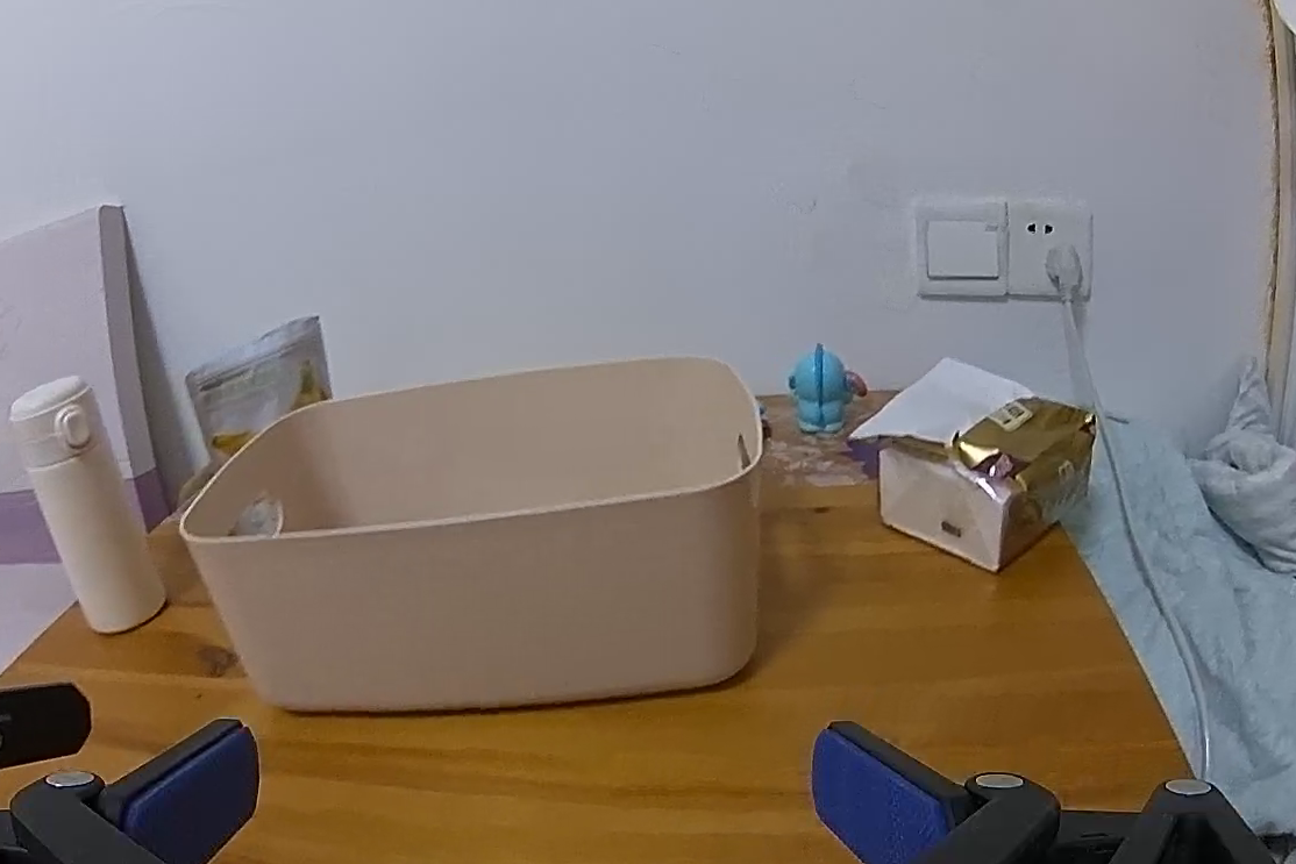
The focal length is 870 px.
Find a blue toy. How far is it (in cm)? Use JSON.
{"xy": [823, 385], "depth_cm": 66.8}
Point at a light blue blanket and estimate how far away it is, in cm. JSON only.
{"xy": [1230, 605], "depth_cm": 43.9}
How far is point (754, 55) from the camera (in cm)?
64.3
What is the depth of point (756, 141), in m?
0.68
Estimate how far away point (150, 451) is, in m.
0.88
